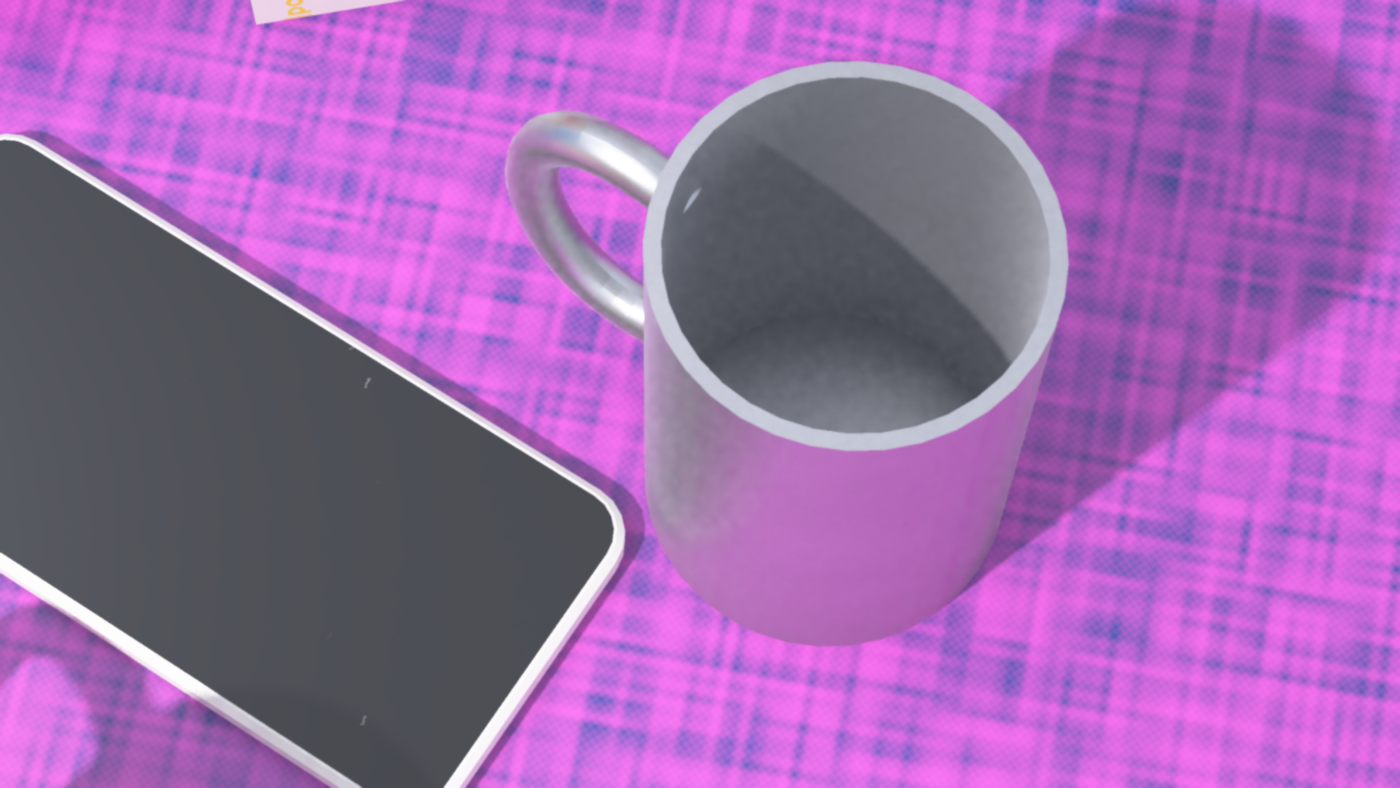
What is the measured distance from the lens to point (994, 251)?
61.1cm

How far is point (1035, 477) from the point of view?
0.669 metres

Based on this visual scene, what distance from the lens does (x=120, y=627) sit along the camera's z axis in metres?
0.647

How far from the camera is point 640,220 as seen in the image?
0.688 m

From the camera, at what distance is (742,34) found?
0.704 metres

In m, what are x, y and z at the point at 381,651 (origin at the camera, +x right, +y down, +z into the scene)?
(-0.060, 0.049, 0.646)

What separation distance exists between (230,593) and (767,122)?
0.145 metres

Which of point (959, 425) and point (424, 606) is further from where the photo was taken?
point (424, 606)

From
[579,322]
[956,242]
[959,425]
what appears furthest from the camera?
[579,322]

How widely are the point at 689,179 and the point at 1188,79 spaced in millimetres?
160

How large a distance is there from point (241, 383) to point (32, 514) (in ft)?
0.156

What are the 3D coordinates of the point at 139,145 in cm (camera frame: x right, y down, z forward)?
(-11.4, -5.1, 69.3)

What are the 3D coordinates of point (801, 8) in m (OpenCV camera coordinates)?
(0.021, -0.080, 0.706)

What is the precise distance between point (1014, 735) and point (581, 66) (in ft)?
0.543

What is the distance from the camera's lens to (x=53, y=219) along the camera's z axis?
67.7 cm

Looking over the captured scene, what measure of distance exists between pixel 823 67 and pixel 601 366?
11.5 centimetres

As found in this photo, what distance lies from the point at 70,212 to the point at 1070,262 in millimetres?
201

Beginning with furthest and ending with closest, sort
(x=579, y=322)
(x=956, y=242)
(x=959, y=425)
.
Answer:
(x=579, y=322)
(x=956, y=242)
(x=959, y=425)

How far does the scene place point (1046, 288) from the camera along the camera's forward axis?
0.569m

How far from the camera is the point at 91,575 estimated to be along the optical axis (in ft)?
2.134

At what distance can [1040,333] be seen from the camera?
563 millimetres

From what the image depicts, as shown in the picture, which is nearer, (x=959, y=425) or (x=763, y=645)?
(x=959, y=425)

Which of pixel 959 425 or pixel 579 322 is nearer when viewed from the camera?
pixel 959 425
